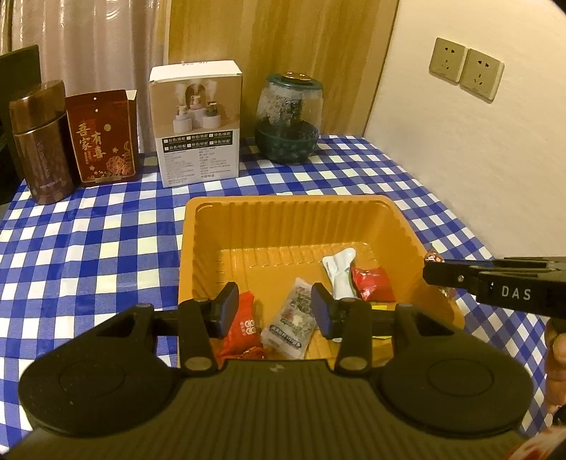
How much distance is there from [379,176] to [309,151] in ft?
0.532

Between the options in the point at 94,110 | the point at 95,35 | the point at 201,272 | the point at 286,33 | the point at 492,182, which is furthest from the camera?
the point at 95,35

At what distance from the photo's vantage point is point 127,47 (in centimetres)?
86.6

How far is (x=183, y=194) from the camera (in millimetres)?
395

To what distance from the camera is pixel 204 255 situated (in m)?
0.270

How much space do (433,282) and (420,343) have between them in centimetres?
13.2

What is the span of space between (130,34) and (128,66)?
16.2 cm

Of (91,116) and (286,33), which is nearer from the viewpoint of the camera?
(91,116)

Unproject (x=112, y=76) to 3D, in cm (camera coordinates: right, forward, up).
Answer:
(-77.4, 93.1, 69.6)

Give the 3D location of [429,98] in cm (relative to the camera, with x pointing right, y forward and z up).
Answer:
(33.4, 45.4, 27.1)

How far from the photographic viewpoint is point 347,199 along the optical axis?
1.081 feet

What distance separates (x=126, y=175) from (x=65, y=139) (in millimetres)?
132

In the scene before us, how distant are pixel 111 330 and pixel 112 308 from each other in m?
0.216

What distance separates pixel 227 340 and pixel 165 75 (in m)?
0.339

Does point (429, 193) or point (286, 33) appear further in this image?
point (429, 193)

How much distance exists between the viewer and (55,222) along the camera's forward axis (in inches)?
11.96

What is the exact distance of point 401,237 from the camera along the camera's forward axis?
12.04 inches

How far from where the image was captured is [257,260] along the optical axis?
1.055 ft

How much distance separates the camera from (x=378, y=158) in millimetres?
587

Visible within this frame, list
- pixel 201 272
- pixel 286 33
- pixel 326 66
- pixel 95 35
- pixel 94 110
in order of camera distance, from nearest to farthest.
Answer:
pixel 201 272 < pixel 94 110 < pixel 286 33 < pixel 326 66 < pixel 95 35

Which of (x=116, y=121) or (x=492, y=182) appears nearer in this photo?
(x=116, y=121)

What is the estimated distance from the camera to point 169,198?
38.5 cm

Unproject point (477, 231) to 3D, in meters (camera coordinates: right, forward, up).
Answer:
(0.404, 0.416, -0.016)
